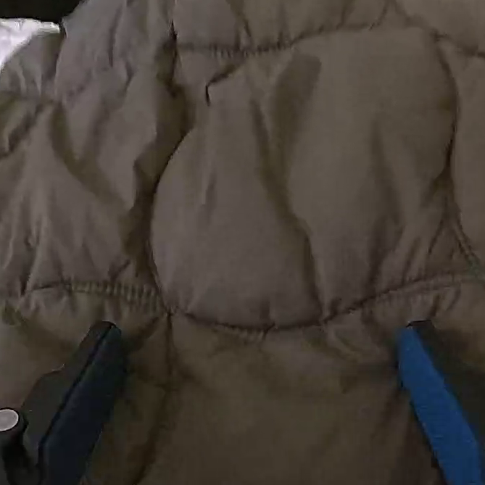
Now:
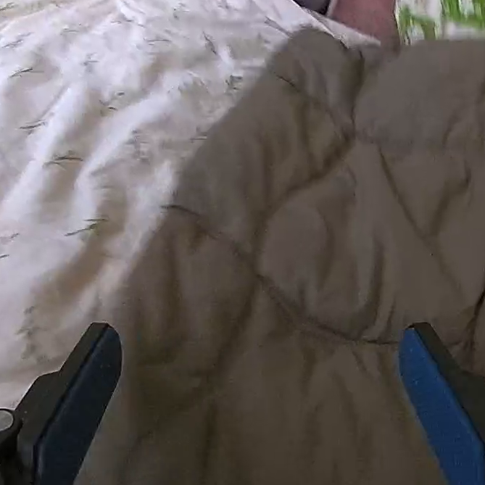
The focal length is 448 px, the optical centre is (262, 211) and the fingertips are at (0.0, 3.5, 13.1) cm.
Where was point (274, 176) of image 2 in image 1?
out of view
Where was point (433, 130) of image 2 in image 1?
[99, 53]
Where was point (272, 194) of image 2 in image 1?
out of view
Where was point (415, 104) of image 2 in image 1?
[87, 45]
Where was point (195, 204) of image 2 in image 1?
out of view
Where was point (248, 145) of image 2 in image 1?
out of view
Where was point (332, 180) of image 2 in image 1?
[15, 153]
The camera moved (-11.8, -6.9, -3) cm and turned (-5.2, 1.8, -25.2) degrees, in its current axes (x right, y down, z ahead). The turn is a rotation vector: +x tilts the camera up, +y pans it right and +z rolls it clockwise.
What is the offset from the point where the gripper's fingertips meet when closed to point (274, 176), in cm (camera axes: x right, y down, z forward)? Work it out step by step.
Same point in image 1: out of view, so can't triangulate
Depth ≈ 18.7 cm
Right of the camera = (x − centre x) × depth ÷ focal length = (274 − 262) × 18.7 ÷ 448 = 0.5 cm
Down from the camera = (y − centre y) × depth ÷ focal length = (176 − 211) × 18.7 ÷ 448 = -1.5 cm
Offset = (right, down, depth) − fingertips = (0.5, -1.5, 18.7) − (0.0, 3.5, 13.1) = (0.5, -5.0, 5.6) cm
Would closing now pinch that exact spot? no
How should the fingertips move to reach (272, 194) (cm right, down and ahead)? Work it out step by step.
Same point in image 1: out of view, so can't triangulate
Depth ≈ 18.2 cm
Right of the camera = (x − centre x) × depth ÷ focal length = (272 − 262) × 18.2 ÷ 448 = 0.4 cm
Down from the camera = (y − centre y) × depth ÷ focal length = (194 − 211) × 18.2 ÷ 448 = -0.7 cm
Offset = (right, down, depth) − fingertips = (0.4, -0.7, 18.2) − (0.0, 3.5, 13.1) = (0.4, -4.2, 5.1) cm
Would closing now pinch that exact spot? no
